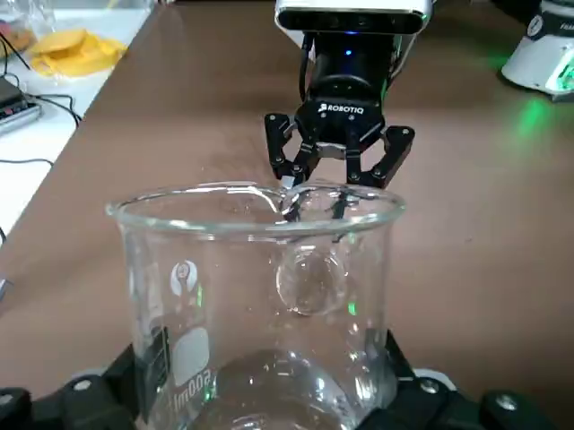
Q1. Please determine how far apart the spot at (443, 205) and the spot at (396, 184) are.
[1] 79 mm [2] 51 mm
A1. [1] 79 mm

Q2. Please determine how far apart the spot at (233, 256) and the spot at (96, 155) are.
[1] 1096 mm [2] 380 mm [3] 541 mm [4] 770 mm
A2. [3] 541 mm

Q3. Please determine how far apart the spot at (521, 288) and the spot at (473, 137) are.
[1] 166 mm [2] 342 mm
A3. [2] 342 mm

